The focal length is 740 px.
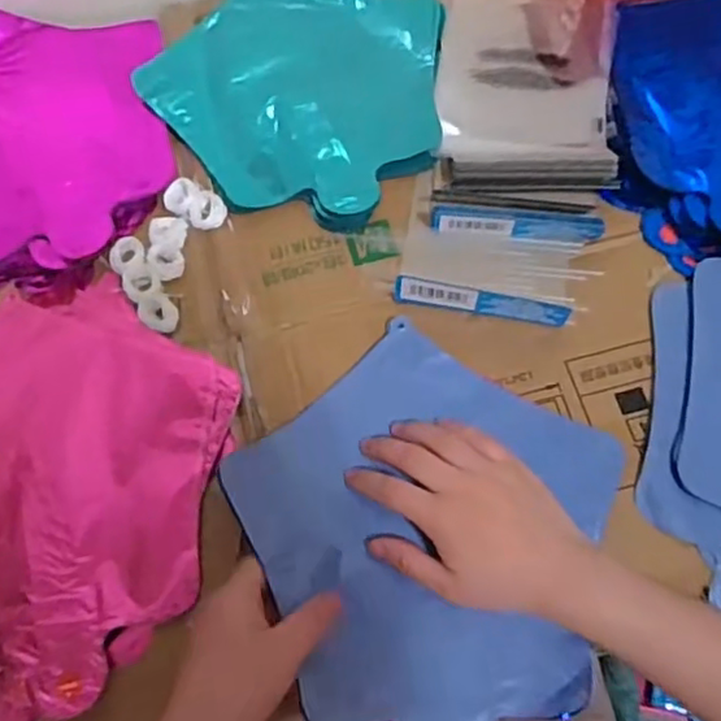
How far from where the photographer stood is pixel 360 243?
527mm

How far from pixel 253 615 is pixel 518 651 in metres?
0.15

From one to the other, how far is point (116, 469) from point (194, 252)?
16.5 centimetres

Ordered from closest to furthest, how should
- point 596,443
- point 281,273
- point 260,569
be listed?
point 260,569 < point 596,443 < point 281,273

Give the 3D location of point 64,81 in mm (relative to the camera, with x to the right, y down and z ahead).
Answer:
(-240, -226, 609)

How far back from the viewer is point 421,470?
17.04 inches

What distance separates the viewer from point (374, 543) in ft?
1.43

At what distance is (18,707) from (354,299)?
0.32 metres

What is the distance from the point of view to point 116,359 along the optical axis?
489 mm

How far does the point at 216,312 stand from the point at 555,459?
0.805 ft

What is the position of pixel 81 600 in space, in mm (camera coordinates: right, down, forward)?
(-162, 140, 421)

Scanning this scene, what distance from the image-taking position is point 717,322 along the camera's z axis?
0.49 meters

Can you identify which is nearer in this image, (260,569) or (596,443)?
(260,569)

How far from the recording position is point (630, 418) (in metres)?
0.47

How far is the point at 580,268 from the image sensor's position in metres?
0.51

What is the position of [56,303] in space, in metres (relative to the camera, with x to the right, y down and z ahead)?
(-0.211, -0.039, 0.513)

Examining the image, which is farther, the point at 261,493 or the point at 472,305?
the point at 472,305

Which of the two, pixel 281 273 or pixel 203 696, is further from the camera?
pixel 281 273

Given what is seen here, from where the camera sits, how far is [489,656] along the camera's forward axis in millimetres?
417

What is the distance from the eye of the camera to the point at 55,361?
489 millimetres

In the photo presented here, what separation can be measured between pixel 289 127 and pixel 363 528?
30.6cm

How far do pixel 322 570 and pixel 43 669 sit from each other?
0.540ft

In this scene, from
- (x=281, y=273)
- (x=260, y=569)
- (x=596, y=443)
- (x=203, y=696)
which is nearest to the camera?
(x=203, y=696)
